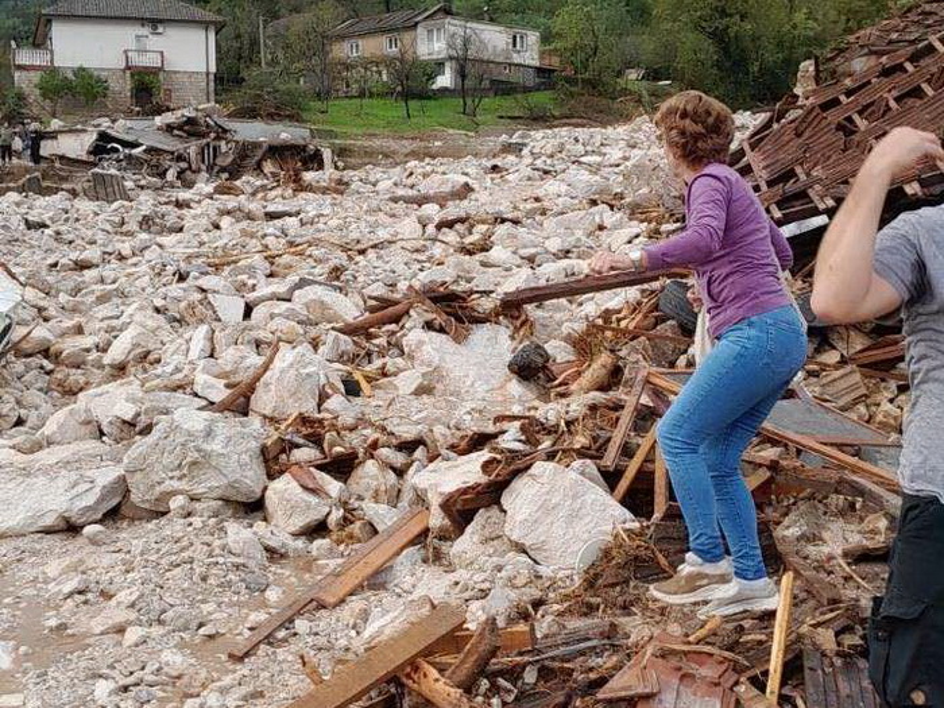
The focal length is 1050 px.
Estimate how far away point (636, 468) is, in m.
4.988
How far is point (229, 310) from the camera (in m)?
9.328
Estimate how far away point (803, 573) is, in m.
3.953
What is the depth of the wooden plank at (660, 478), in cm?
475.8
